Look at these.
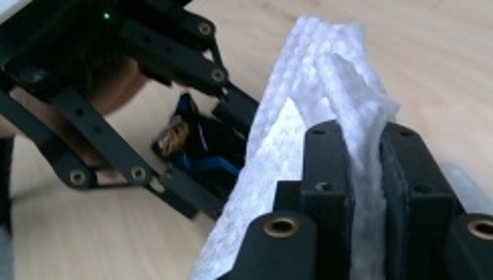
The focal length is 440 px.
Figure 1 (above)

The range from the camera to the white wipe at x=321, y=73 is 12.7 centimetres.
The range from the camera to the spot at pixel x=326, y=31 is 16.2 centimetres.
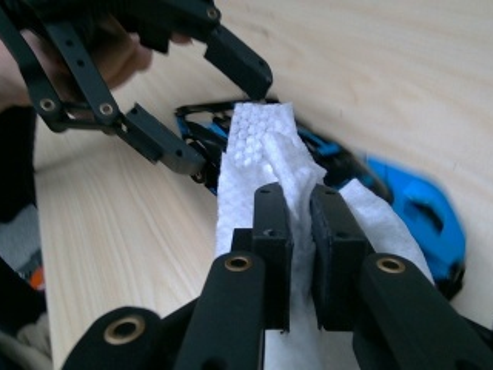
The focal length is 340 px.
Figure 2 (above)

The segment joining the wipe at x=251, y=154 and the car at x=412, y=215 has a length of 7.1 centimetres.
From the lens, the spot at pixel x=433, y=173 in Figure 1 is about 7.7 centimetres away.
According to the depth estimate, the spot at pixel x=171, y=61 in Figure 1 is 19.8 centimetres from the camera.
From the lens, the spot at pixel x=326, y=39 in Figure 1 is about 15.9 centimetres away.
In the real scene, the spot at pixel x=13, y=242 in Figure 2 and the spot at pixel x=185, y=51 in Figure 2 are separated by 130.6 centimetres, point to point.
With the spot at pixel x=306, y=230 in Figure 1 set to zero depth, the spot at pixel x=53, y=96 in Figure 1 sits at 12.2 centimetres.
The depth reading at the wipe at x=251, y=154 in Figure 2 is 14.7 centimetres.
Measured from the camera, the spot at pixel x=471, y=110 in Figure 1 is 20.9 centimetres away.
